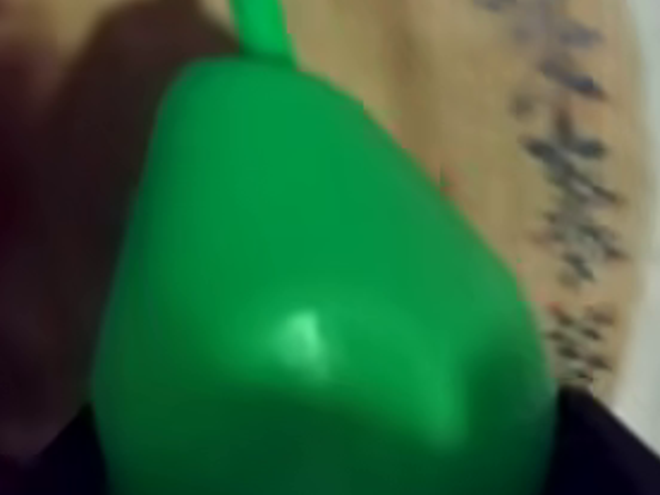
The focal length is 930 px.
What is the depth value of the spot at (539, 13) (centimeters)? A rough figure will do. 20 cm.
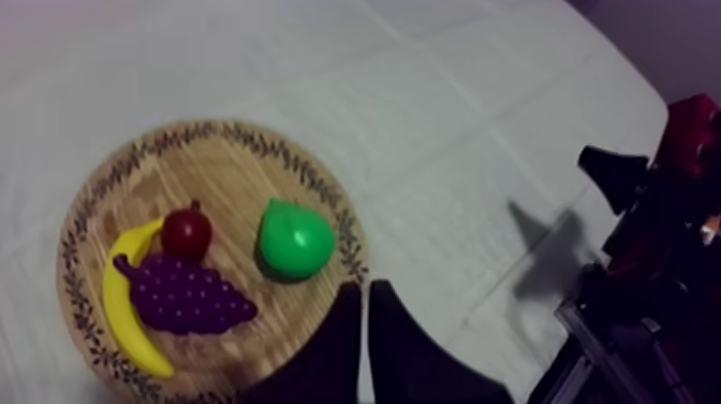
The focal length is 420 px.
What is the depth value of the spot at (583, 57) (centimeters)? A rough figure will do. 79 cm.
